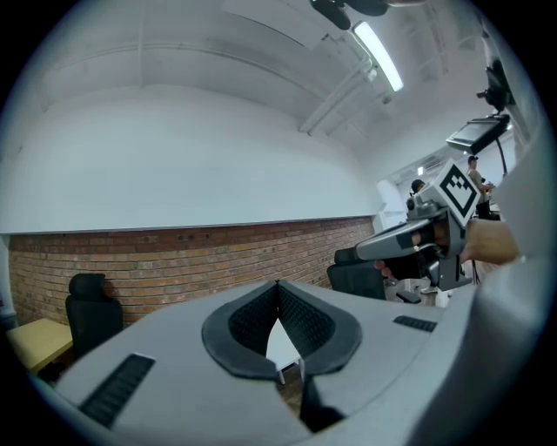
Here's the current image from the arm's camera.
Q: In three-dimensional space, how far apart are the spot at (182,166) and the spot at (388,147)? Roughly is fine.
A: roughly 148 in
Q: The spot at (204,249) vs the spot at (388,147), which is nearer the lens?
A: the spot at (204,249)
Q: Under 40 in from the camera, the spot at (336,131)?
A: no
